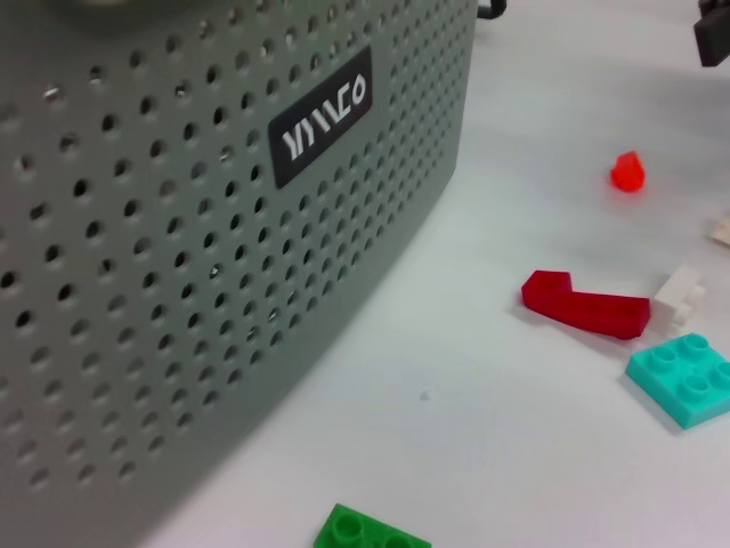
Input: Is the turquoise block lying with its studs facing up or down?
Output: Studs facing up
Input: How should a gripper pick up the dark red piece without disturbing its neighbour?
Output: Grip across its narrow width, away from the white piece
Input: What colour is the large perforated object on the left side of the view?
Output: Grey
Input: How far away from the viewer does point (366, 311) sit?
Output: Estimated at 11.8 inches.
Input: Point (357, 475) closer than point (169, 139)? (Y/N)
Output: N
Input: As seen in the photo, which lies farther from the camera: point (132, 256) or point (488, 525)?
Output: Point (488, 525), it's more distant.
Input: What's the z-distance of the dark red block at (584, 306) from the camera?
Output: Maybe 11.3 inches.
